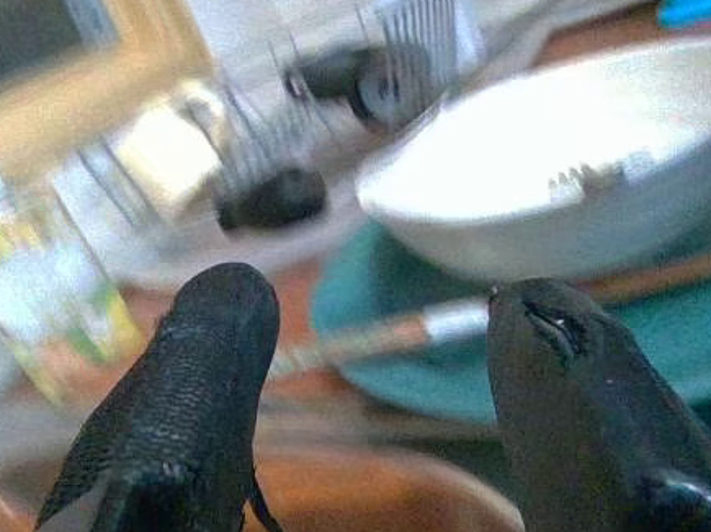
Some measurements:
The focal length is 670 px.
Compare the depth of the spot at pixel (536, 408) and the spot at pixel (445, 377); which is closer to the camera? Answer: The spot at pixel (536, 408)
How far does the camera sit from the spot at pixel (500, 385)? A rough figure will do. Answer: 10 cm
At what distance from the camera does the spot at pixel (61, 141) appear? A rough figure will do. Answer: 57 cm
